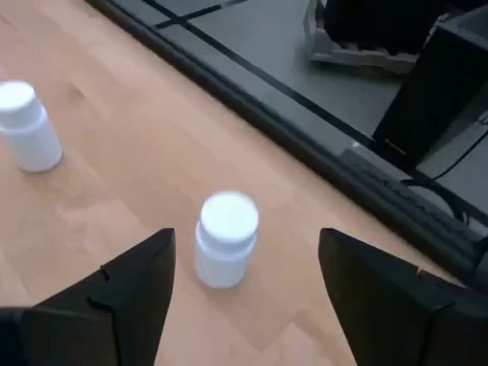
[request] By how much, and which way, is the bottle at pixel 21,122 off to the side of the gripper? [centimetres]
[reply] 16.1 cm to the left
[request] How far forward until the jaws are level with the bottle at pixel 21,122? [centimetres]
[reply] 16.0 cm
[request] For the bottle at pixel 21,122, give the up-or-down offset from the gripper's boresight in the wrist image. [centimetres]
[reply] 1.2 cm up
